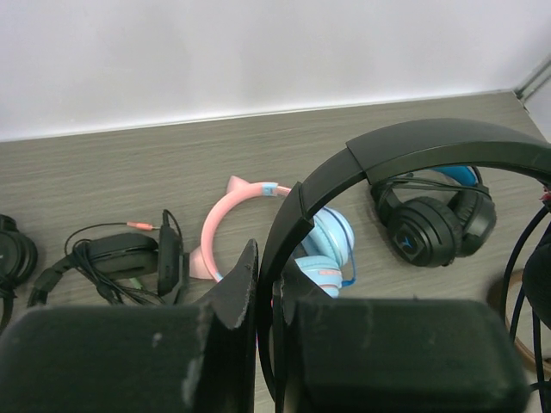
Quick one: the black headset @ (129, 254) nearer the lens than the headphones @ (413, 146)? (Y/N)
N
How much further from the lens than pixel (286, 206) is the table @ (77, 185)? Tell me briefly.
The table @ (77, 185) is 38.8 cm farther back.
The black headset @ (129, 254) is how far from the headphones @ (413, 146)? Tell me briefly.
Roughly 37.7 cm.
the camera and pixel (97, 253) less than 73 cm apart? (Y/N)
Y
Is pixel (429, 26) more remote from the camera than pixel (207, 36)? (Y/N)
Y
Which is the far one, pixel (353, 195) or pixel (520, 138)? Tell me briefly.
The more distant is pixel (353, 195).
